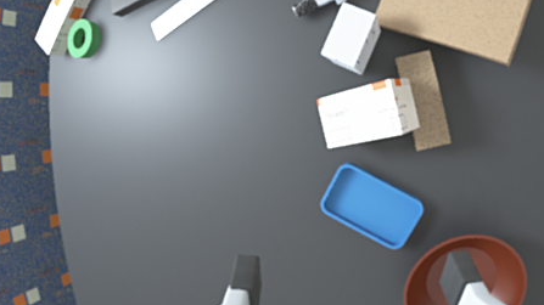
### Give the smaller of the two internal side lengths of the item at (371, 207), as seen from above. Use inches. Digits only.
2.1

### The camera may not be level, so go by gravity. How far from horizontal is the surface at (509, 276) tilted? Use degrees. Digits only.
49

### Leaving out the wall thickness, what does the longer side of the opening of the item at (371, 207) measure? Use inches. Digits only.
3.6

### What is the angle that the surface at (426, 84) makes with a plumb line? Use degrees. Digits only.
90

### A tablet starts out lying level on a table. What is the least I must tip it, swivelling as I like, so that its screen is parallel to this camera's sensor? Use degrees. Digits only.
21

